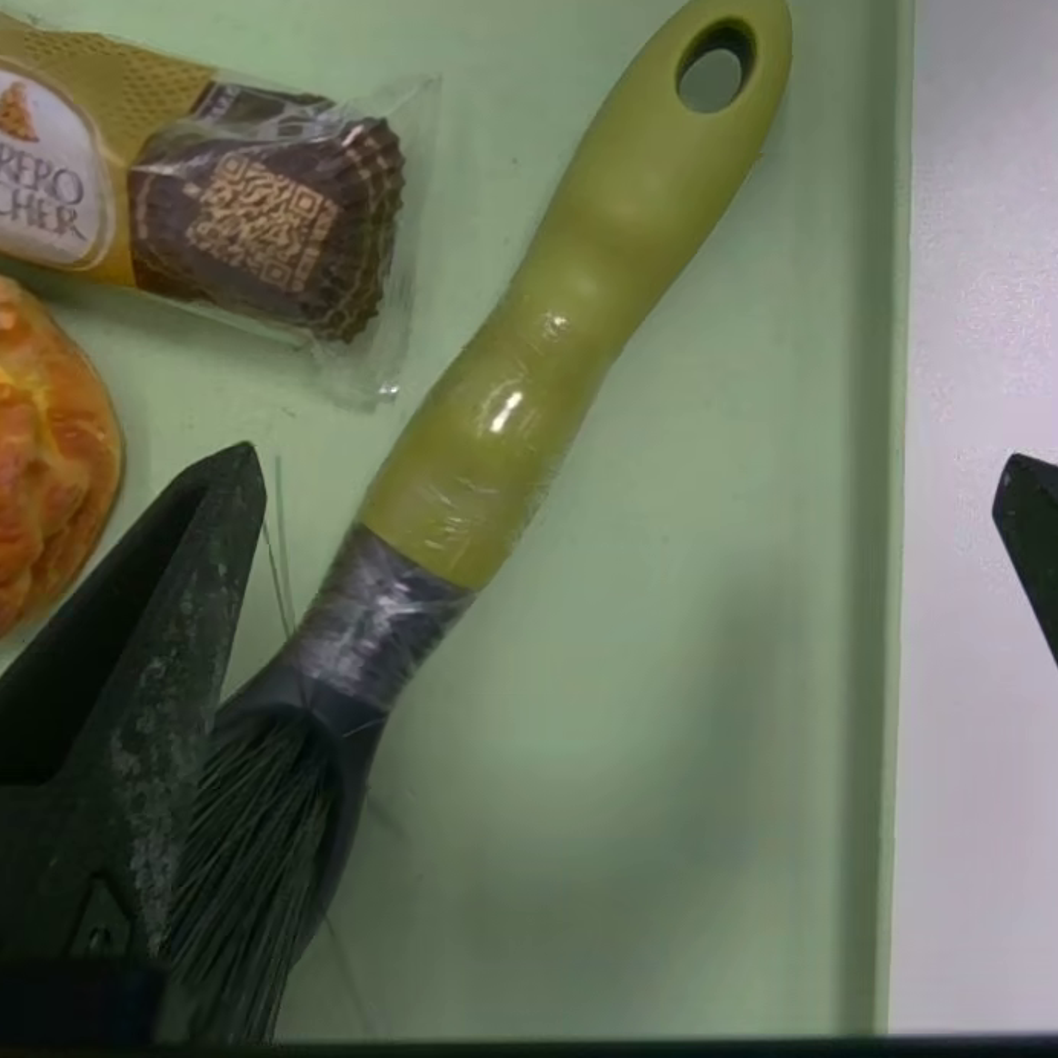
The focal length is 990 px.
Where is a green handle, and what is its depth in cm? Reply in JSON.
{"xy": [661, 165], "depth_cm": 16.0}
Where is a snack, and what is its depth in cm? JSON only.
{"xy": [191, 184], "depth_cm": 15.8}
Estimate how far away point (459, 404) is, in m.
0.167
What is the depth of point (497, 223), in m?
0.189
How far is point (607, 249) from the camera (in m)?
0.162
